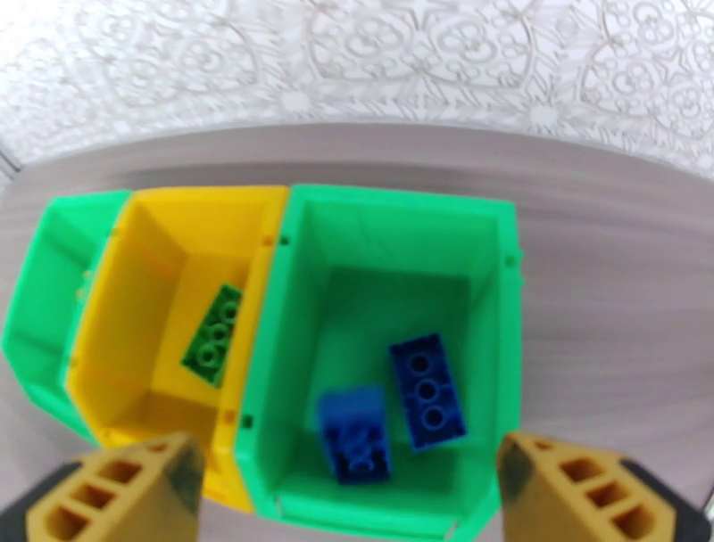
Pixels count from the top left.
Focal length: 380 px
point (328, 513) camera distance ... 6.3 inches
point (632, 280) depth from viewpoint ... 9.1 inches
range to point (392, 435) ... 8.3 inches
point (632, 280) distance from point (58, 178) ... 26.0 inches
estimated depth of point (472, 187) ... 11.0 inches
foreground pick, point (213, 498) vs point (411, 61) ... point (213, 498)
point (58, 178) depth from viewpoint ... 14.6 inches
